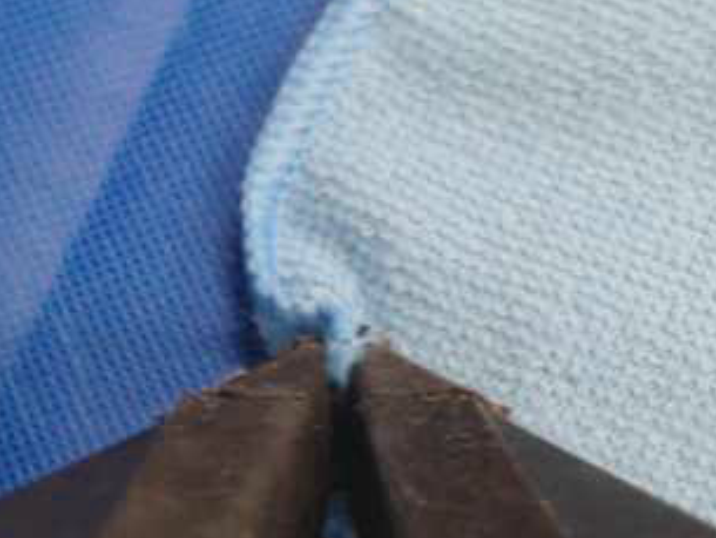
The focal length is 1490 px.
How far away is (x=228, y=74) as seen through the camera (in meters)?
0.16

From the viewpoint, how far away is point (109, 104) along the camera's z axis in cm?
16.0

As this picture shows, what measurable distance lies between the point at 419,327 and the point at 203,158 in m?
0.03

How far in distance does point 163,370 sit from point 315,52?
0.04 meters

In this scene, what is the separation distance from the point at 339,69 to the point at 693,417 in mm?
55

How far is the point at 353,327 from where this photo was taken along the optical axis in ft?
0.49

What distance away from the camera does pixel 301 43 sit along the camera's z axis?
0.533 feet

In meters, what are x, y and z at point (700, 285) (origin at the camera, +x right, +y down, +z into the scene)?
(0.035, 0.002, 0.153)

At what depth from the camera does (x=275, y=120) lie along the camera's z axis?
159mm

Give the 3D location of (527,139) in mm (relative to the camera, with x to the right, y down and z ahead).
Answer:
(18, -14, 160)

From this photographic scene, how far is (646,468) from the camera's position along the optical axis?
150 millimetres

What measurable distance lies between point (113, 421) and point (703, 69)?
0.07 metres

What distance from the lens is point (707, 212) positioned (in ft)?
0.51

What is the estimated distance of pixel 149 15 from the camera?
163mm

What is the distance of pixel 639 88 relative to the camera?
161 millimetres

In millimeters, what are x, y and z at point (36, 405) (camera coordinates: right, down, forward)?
(-33, 14, 152)

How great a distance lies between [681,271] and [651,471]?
0.02 meters
